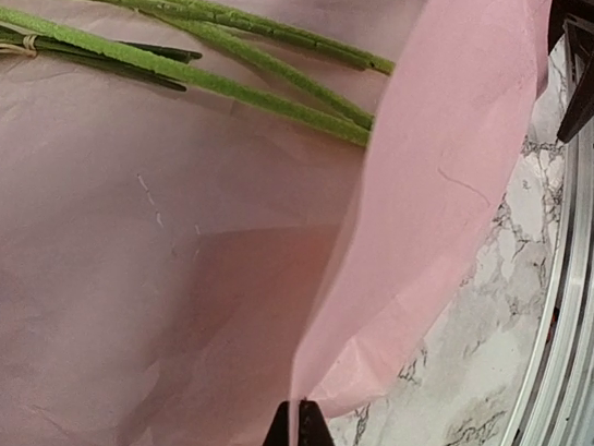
### Work out whether the spot at [140, 436] or the spot at [161, 121] is the more distant one.
the spot at [161, 121]

### The spot at [43, 278] — depth?
~11.6 cm

### Along the viewing direction, how far away is the spot at [5, 227]?
~11.5 cm

### Camera-to-spot at [264, 279] range?
~13.9 cm

